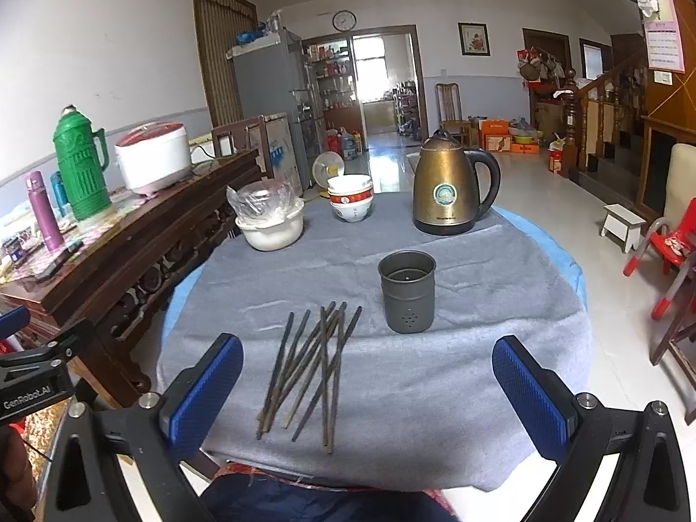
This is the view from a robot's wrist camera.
compared to the plastic-covered white bowl at <270, 223>, the brass kettle is more to the right in this shot.
Left/right direction to push the plastic-covered white bowl at <270, 223> to the dark grey perforated holder cup: right.
Pushing the dark grey perforated holder cup to the brass kettle moves it, in depth from the camera, farther
Along the camera's depth axis, the plastic-covered white bowl at <270, 223> relative to the dark grey perforated holder cup is farther.
The way the dark grey perforated holder cup must go, vertically in the frame, to land at the brass kettle is up.
